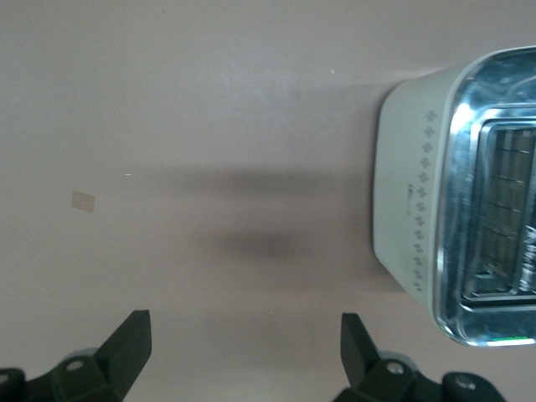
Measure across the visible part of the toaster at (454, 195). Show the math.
True size: about 23.3 cm
Endpoints: (454, 67), (454, 339)
Size in pixels = 339 - 67 = 272 px
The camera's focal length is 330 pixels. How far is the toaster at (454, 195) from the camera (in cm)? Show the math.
Distance = focal length * true size / size in pixels = 330 * 23.3 / 272 = 28.3 cm
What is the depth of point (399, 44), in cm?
39.8
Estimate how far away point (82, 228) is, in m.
0.439
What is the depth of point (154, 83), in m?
0.401
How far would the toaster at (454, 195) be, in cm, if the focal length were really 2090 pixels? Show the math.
Distance = focal length * true size / size in pixels = 2090 * 23.3 / 272 = 179.0 cm
